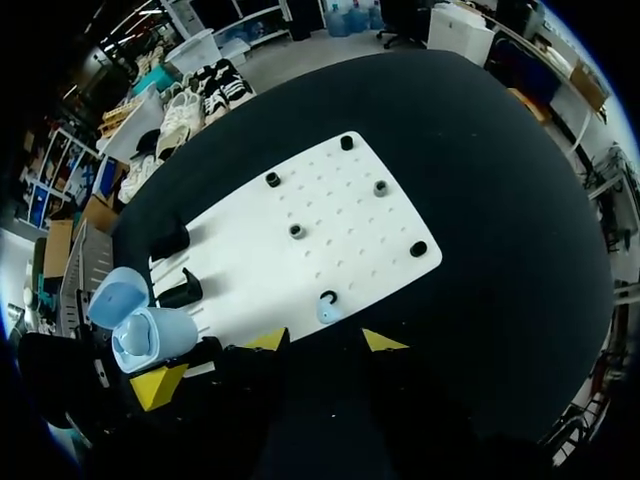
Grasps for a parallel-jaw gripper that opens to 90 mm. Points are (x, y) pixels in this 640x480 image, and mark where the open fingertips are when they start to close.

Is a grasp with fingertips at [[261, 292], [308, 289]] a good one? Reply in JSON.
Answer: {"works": false, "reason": "misses"}

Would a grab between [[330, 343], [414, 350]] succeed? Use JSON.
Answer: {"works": false, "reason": "misses"}

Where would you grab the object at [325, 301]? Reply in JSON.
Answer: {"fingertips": [[308, 307], [356, 299]]}

